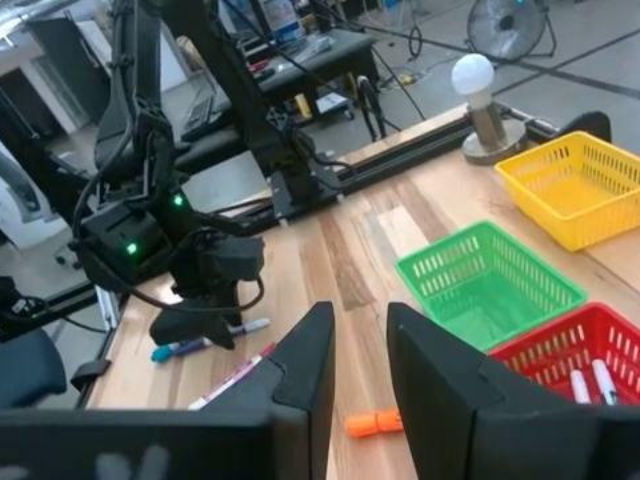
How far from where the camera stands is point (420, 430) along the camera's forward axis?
0.261ft

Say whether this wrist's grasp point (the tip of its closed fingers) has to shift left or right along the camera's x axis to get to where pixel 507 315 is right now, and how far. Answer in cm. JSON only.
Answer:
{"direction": "right", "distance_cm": 17.2}

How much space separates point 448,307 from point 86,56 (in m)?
4.004

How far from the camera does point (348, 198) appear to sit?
29.41 inches

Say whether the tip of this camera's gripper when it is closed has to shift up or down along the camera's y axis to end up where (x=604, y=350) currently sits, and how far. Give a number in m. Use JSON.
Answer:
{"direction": "down", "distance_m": 0.065}

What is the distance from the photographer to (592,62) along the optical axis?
2.819 m

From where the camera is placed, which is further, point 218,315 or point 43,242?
point 43,242

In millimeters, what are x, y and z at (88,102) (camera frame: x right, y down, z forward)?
(-1962, -1170, 3633)

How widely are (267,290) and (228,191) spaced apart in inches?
85.50

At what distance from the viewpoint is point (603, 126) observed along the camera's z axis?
586 mm

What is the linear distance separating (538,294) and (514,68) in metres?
3.399

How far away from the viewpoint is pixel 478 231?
0.460 metres

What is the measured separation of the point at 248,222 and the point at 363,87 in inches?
38.25

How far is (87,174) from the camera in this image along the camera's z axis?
0.694 metres

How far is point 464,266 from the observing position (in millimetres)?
471

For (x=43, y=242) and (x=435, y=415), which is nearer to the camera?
(x=435, y=415)

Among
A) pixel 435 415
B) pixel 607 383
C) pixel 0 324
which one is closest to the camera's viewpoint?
pixel 435 415

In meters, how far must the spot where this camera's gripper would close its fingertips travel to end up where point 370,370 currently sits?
0.343

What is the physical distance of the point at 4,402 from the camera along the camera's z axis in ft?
3.853

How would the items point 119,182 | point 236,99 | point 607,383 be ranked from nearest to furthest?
point 607,383 < point 119,182 < point 236,99

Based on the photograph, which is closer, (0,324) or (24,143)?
(24,143)

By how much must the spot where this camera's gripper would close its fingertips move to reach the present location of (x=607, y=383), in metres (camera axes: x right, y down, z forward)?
(0.202, 0.087, 0.207)

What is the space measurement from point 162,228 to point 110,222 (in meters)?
0.059

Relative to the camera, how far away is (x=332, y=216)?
2.346 ft

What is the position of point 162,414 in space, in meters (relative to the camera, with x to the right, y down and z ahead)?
(-0.013, 0.014, 0.035)

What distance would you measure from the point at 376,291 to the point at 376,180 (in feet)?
0.939

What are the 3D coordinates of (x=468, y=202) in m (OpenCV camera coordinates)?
(0.207, -0.053, 0.602)
